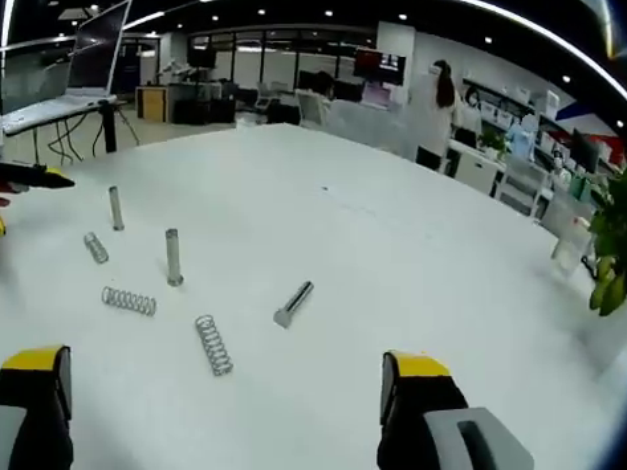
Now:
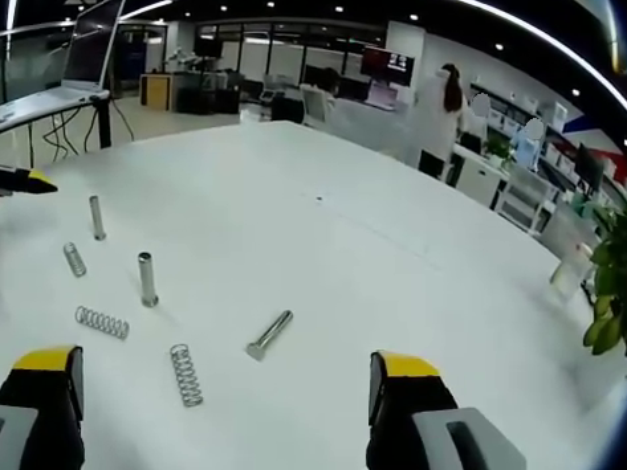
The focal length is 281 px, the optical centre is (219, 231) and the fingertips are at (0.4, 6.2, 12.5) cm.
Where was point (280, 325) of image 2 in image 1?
[303, 294]
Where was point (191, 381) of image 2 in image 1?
[219, 350]
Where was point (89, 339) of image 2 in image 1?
[115, 318]
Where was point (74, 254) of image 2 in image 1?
[95, 243]
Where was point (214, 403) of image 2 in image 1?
[241, 371]
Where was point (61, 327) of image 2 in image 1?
[85, 309]
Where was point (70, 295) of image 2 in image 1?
[94, 280]
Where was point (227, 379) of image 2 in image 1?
[254, 347]
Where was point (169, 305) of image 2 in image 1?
[193, 284]
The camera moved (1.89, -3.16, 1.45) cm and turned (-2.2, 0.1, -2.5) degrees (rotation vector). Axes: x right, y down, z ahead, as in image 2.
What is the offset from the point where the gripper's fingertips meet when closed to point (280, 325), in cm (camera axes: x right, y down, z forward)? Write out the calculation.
Same point in image 1: (303, 294)
Lens distortion: small
Corrected for the turn = (303, 294) rotated by (2.2, -0.1, 2.5) degrees = (299, 286)
Shift in y = 286 − 325 = -39 px
Pixels from centre = 286 − 231 = 55 px
Depth = (focal length × move down − pixels from centre × move ahead) ÷ shift = (281 × (-3.16) − 55 × 1.45) ÷ (-39) = (-887.96 − 79.75) ÷ (-39) = -967.71 ÷ (-39) = 24.8 cm
Right of the camera ≈ 5.7 cm
Down from the camera ≈ 8.8 cm
From the fingertips = (right, down, depth) − fingertips = (5.7, 8.8, 24.8) − (0.4, 6.2, 12.5) = (5.3, 2.6, 12.3) cm
If I closed now, would that point be between the fingertips? no
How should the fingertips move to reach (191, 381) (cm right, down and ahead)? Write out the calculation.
Same point in image 1: (219, 350)
Lens distortion: too large to triangulate
Estimated depth ≈ 19.7 cm
Right of the camera ≈ -2.2 cm
Down from the camera ≈ 11.8 cm
From the fingertips = (right, down, depth) − fingertips = (-2.2, 11.8, 19.7) − (0.4, 6.2, 12.5) = (-2.6, 5.6, 7.2) cm
If I closed now, would that point be between the fingertips? no
